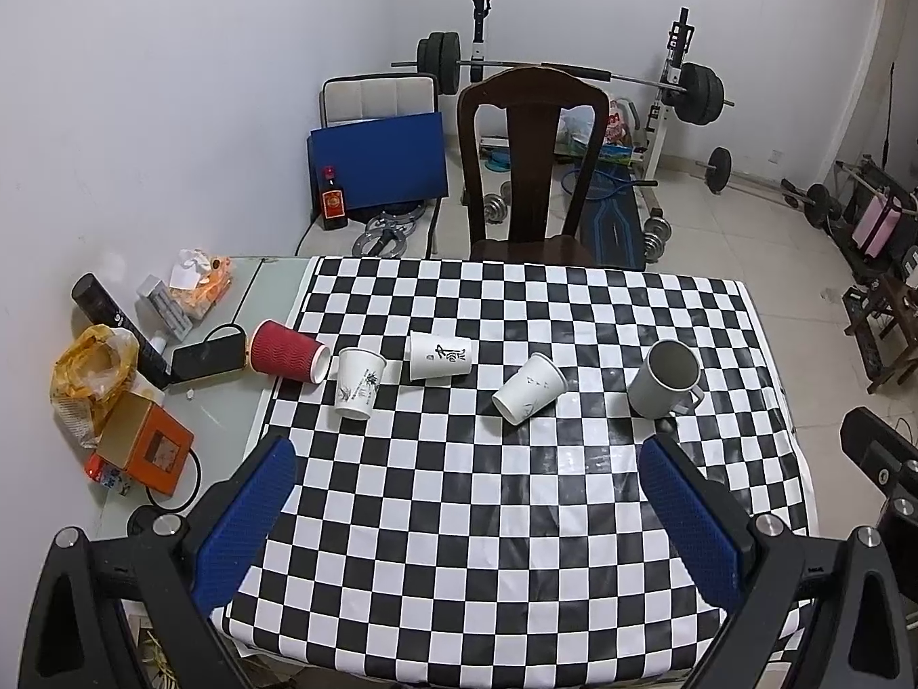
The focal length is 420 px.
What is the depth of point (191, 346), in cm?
60.9
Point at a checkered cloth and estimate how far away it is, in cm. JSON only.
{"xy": [445, 544], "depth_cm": 45.6}
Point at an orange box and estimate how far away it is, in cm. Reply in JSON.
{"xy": [143, 440], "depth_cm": 41.7}
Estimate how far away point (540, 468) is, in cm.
51.8
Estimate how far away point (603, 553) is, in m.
0.440
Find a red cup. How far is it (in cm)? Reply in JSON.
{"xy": [283, 351], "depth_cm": 55.7}
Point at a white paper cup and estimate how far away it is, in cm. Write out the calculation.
Position in the image: (538, 382)
Endpoints: (500, 411), (556, 367)
Span in pixels = √((556 − 500)² + (411 − 367)²) = 71 px
Actual span ≈ 9.5 cm
Depth = focal length × actual span ÷ span in pixels = 420 × 9.5 ÷ 71 = 56.2 cm
